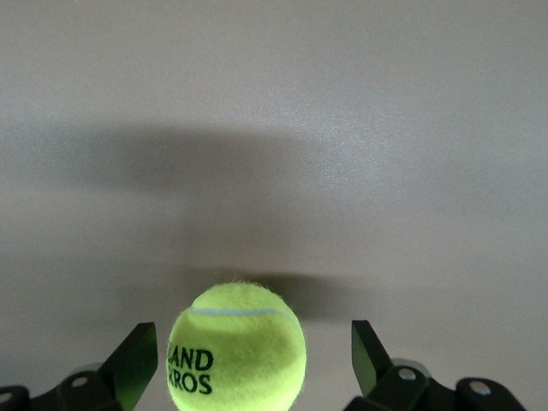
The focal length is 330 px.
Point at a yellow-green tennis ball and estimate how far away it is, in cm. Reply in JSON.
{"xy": [235, 348], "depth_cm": 13.3}
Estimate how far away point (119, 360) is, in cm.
11.7
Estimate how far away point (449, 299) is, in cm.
19.3
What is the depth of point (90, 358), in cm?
18.9
